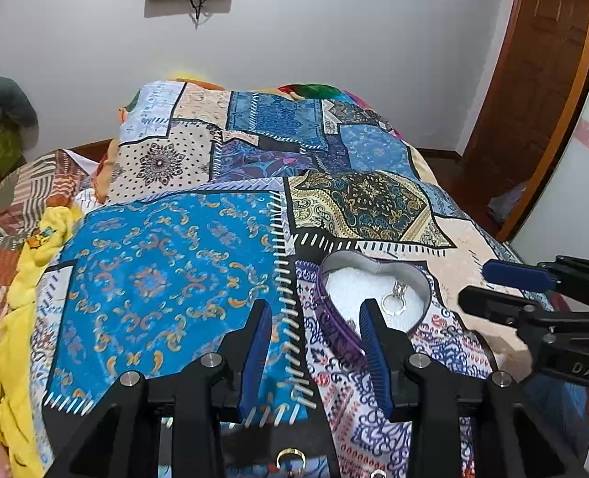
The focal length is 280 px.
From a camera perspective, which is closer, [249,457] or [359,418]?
[249,457]

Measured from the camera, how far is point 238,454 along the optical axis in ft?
0.43

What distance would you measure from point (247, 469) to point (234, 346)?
11.4cm

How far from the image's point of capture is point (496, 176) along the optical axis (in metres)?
1.58

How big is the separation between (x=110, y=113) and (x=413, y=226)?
147.0cm

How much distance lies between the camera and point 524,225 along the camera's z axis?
1000mm

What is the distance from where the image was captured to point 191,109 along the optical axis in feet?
1.82

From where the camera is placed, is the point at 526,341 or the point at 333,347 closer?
the point at 526,341

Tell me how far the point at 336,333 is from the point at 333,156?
51.4 cm

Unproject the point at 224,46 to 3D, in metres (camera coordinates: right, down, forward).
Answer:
(-0.353, -0.917, 1.087)

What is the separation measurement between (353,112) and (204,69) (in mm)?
874

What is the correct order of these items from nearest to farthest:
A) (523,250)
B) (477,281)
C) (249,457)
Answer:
(249,457), (477,281), (523,250)

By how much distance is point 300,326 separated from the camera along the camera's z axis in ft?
0.71

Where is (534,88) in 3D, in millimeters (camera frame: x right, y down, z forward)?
(1538, -992, 1109)

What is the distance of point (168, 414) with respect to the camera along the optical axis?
0.06 meters

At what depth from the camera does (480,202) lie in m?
1.59

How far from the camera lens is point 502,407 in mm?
48

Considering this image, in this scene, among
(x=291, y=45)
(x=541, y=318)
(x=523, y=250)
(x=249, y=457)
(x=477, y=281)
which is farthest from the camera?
(x=291, y=45)

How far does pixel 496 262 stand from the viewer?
161 millimetres

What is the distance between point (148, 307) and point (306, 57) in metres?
1.45

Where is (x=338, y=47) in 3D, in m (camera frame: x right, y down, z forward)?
(0.213, -1.023, 1.232)

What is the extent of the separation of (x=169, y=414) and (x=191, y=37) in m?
1.44

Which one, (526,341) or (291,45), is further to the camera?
(291,45)
